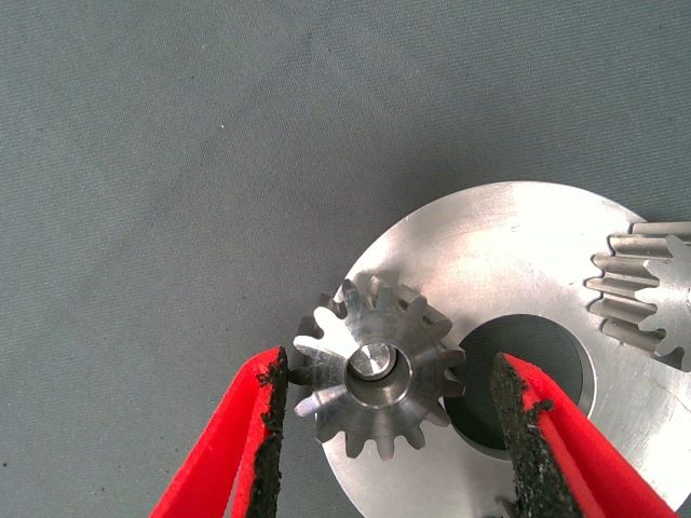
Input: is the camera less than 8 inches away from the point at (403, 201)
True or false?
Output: true
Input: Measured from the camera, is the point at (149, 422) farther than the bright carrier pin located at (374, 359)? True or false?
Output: true
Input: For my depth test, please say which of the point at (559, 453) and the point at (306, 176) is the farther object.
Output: the point at (306, 176)
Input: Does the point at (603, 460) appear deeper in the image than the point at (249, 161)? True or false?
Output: false
